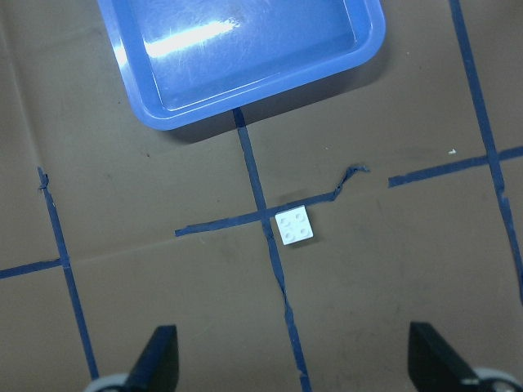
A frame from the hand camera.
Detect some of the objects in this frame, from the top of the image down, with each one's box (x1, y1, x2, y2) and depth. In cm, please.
- blue plastic tray: [98, 0, 385, 130]; 41.6 cm
- white square block: [275, 206, 313, 245]; 38.9 cm

